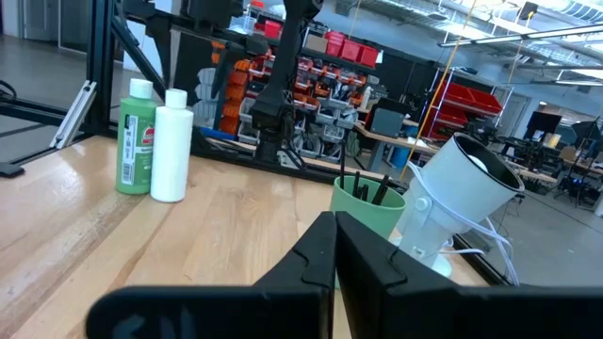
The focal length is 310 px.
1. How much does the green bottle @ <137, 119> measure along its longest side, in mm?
162 millimetres.
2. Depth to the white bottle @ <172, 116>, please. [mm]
412 millimetres.
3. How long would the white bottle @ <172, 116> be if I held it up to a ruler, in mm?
163 millimetres.
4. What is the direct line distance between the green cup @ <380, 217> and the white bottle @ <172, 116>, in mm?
298 millimetres.
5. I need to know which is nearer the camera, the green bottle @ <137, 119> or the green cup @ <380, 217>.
The green cup.
